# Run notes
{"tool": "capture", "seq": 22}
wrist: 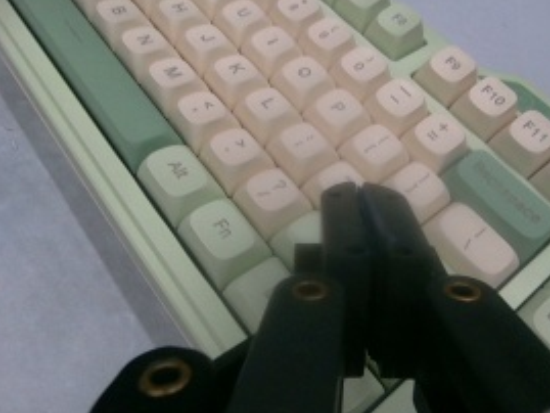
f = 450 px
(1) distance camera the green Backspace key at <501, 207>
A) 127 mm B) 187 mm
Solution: A
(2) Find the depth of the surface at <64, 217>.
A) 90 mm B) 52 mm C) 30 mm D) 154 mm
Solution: D
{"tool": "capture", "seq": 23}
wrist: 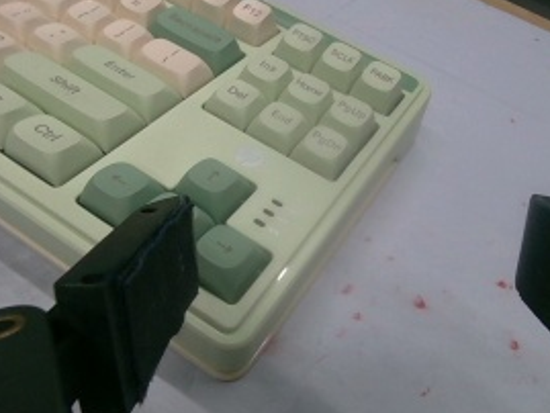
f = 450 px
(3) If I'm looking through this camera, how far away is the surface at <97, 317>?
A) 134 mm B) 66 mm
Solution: B
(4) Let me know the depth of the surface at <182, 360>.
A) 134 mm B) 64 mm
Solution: A
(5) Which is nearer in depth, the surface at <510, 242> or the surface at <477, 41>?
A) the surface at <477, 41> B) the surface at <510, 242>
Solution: B
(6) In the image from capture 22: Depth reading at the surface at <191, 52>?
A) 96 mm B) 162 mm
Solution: B
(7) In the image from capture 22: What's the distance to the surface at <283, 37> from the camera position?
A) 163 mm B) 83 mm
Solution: A
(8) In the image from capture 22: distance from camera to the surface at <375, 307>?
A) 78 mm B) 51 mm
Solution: A
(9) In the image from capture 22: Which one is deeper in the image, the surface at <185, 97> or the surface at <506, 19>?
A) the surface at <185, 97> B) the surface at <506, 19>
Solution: B
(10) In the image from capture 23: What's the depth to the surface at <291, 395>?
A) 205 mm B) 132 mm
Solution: B
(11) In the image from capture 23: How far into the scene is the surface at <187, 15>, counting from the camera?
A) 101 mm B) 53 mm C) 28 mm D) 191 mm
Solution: D
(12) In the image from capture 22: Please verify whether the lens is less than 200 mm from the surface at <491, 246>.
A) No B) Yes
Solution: B
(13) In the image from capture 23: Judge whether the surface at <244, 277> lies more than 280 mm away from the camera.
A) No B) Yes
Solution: A
